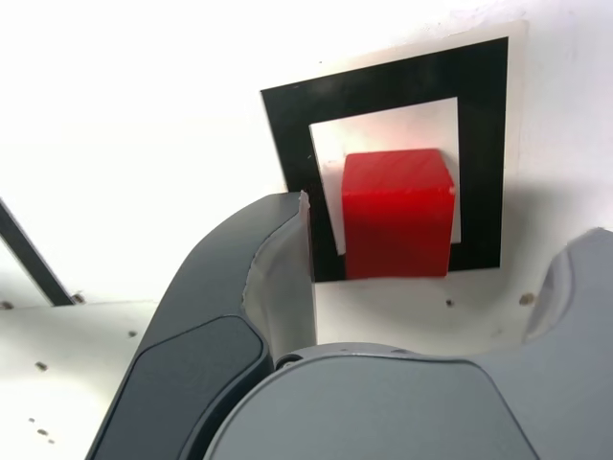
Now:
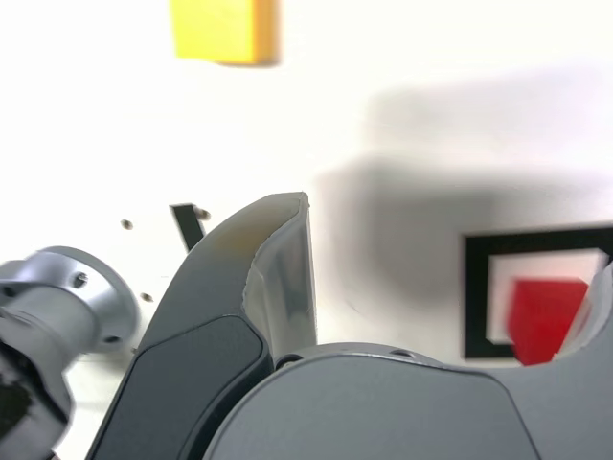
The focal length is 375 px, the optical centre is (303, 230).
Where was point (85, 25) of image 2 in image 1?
out of view
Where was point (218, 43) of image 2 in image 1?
out of view
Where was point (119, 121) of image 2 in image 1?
out of view
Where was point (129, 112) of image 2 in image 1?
out of view
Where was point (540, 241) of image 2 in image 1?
[370, 93]
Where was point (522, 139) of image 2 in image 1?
out of view
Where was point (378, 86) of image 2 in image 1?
out of view
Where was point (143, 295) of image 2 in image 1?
out of view
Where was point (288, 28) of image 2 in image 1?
out of view
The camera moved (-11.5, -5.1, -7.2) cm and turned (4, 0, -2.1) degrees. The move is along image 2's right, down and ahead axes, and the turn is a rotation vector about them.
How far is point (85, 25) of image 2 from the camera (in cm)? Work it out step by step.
Same point in image 1: out of view, so can't triangulate
Depth by eye ≈ 21.5 cm
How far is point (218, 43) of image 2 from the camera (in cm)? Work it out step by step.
Same point in image 1: out of view, so can't triangulate
Depth by eye ≈ 16.7 cm
